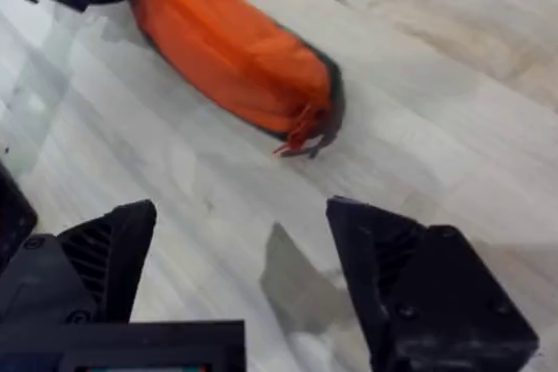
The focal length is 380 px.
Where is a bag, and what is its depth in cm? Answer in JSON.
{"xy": [240, 57], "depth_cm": 25.7}
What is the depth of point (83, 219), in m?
0.430
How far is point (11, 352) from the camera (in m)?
0.097
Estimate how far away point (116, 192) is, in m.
0.411
